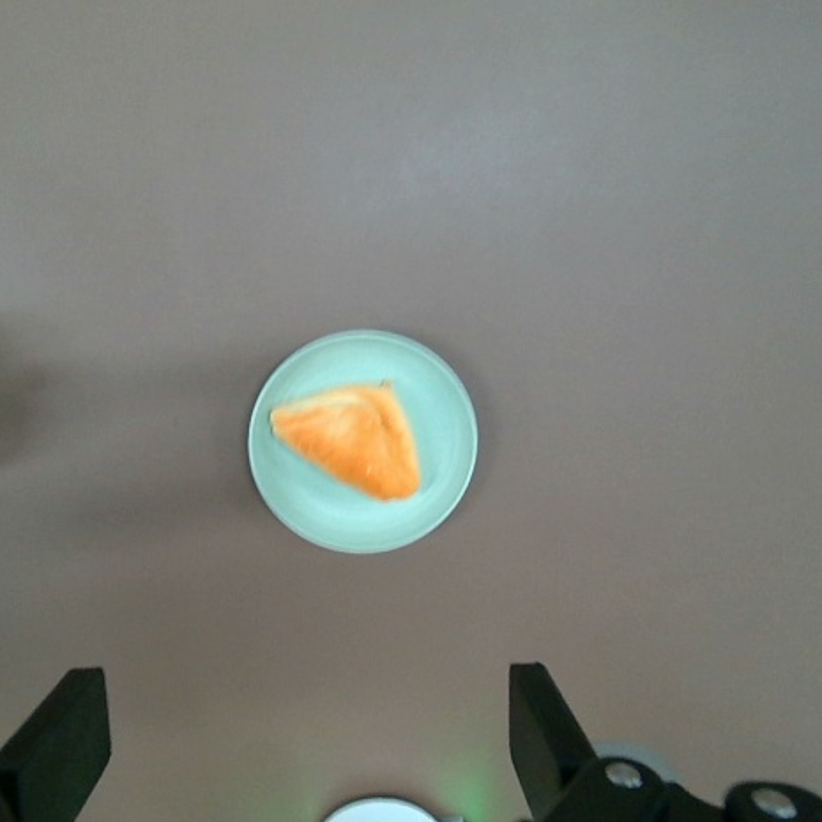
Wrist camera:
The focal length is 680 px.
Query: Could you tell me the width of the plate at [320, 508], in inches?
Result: Roughly 7.9 in
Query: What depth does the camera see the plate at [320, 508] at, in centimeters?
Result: Roughly 62.1 cm
